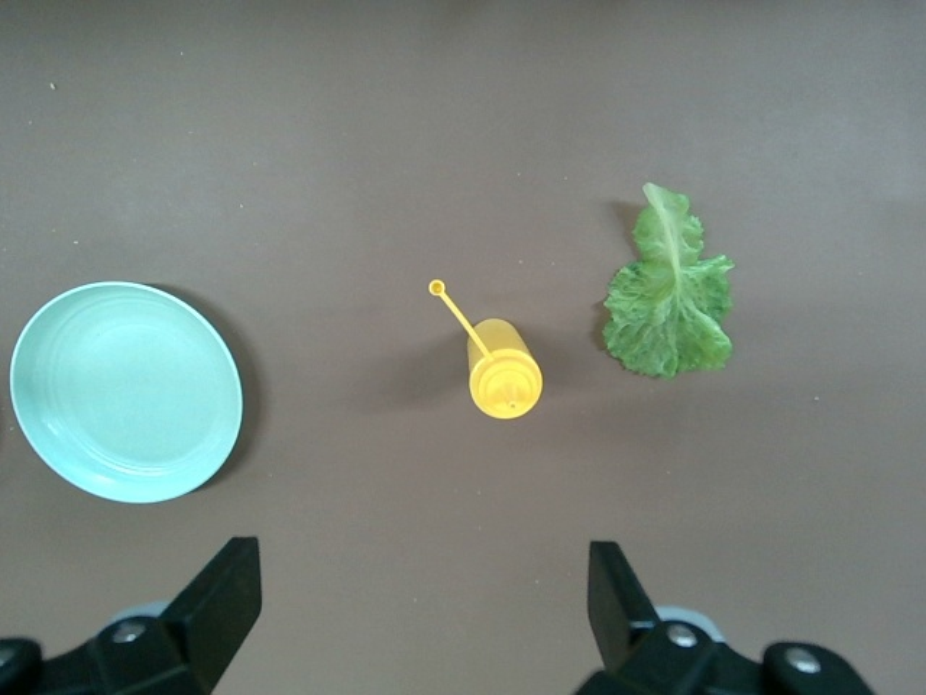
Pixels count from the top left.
Q: If you faced the camera, which of your ears, left or right, would be farther from the mint-green plate at column 126, row 384? Answer in JSON.
A: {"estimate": "left"}
Q: Sliding the yellow squeeze bottle at column 507, row 380 away from the green lettuce leaf at column 667, row 303? Push it right or left, as the camera sees it? Answer in JSON.
A: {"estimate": "left"}
Q: If the wrist camera were aimed at the yellow squeeze bottle at column 507, row 380, which way should it pan to aim at the green lettuce leaf at column 667, row 303, right or left? Answer in JSON.
A: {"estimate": "right"}
